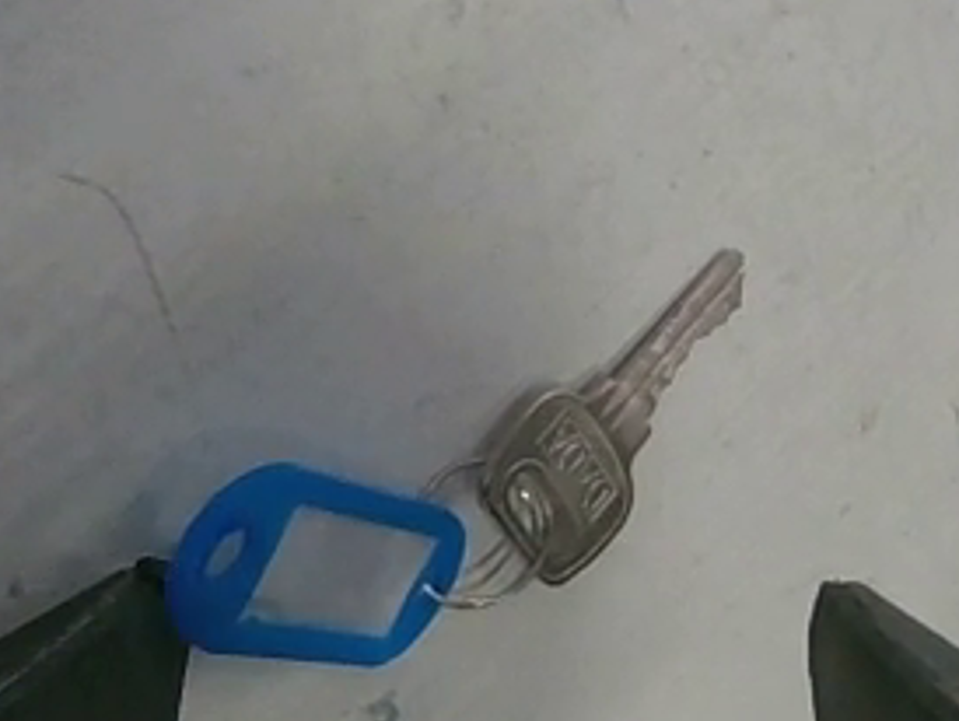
<question>From the camera's view, does putting your hand on the left side of the oblong blue-rimmed key tag located at column 218, row 568 and pushing move the oblong blue-rimmed key tag located at column 218, row 568 toward the silver key located at column 561, row 449?</question>
<answer>yes</answer>
<question>With x counting up from the image's left edge, would assigning the oblong blue-rimmed key tag located at column 218, row 568's x to the silver key located at column 561, row 449 by mistake give an x that is too small or too large?</question>
<answer>too small</answer>
